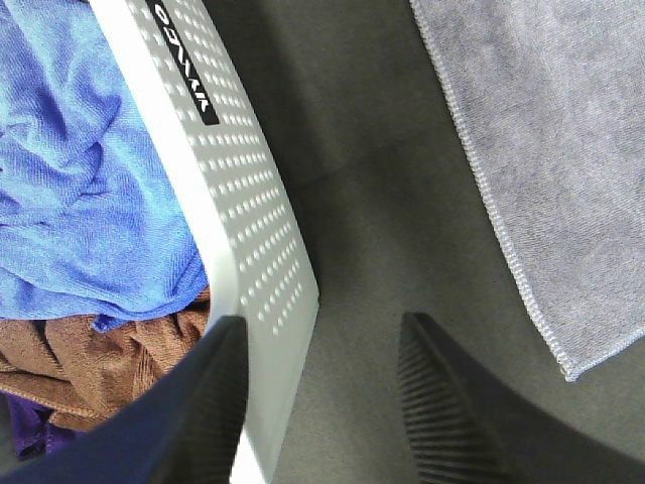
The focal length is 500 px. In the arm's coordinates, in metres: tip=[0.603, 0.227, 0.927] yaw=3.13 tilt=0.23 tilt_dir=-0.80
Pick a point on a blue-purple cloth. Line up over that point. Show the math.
Blue-purple cloth: at (36, 438)
Spot straight below the gripper: (366, 210)
Error right in the picture ≈ -0.202 m
Error up in the picture ≈ -0.148 m
Picture right, in the arm's axes = (cos(yaw), sin(yaw)) = (cos(3.13), sin(3.13)) = (-1.000, 0.012)
Picture up, in the arm's axes = (-sin(yaw), cos(yaw)) = (-0.012, -1.000)
Move = error right × picture right + error up × picture up = -0.202 × (-1.000, 0.012) + (-0.148) × (-0.012, -1.000) = (0.204, 0.146) m
Target = tip + move = (0.603, 0.227) + (0.204, 0.146) = (0.807, 0.373) m
Length of the move = √(0.204² + 0.146²) = 0.251 m
Lined up to begin with (within 0.02 m)? 0.251 ≥ 0.02, so no
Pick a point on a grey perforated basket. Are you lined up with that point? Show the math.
Grey perforated basket: at (175, 65)
Spot straight below the gripper: (366, 210)
Error right in the picture ≈ -0.066 m
Error up in the picture ≈ 0.073 m
Picture right, in the arm's axes = (cos(yaw), sin(yaw)) = (cos(3.13), sin(3.13)) = (-1.000, 0.012)
Picture up, in the arm's axes = (-sin(yaw), cos(yaw)) = (-0.012, -1.000)
Move = error right × picture right + error up × picture up = -0.066 × (-1.000, 0.012) + 0.073 × (-0.012, -1.000) = (0.065, -0.074) m
Target = tip + move = (0.603, 0.227) + (0.065, -0.074) = (0.668, 0.153) m
Length of the move = √(0.065² + (-0.074)²) = 0.098 m
Lined up (within 0.02 m)? 0.098 ≥ 0.02, so no
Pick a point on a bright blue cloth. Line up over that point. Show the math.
Bright blue cloth: at (97, 241)
Spot straight below the gripper: (366, 210)
Error right in the picture ≈ -0.142 m
Error up in the picture ≈ -0.013 m
Picture right, in the arm's axes = (cos(yaw), sin(yaw)) = (cos(3.13), sin(3.13)) = (-1.000, 0.012)
Picture up, in the arm's axes = (-sin(yaw), cos(yaw)) = (-0.012, -1.000)
Move = error right × picture right + error up × picture up = -0.142 × (-1.000, 0.012) + (-0.013) × (-0.012, -1.000) = (0.142, 0.011) m
Target = tip + move = (0.603, 0.227) + (0.142, 0.011) = (0.745, 0.238) m
Length of the move = √(0.142² + 0.011²) = 0.142 m
Lined up to begin with (within 0.02 m)? 0.142 ≥ 0.02, so no
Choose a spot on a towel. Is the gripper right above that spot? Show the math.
Towel: at (84, 373)
Spot straight below the gripper: (366, 210)
Error right in the picture ≈ -0.146 m
Error up in the picture ≈ -0.084 m
Picture right, in the arm's axes = (cos(yaw), sin(yaw)) = (cos(3.13), sin(3.13)) = (-1.000, 0.012)
Picture up, in the arm's axes = (-sin(yaw), cos(yaw)) = (-0.012, -1.000)
Move = error right × picture right + error up × picture up = -0.146 × (-1.000, 0.012) + (-0.084) × (-0.012, -1.000) = (0.147, 0.082) m
Target = tip + move = (0.603, 0.227) + (0.147, 0.082) = (0.750, 0.309) m
Length of the move = √(0.147² + 0.082²) = 0.168 m
Lined up (within 0.02 m)? 0.168 ≥ 0.02, so no
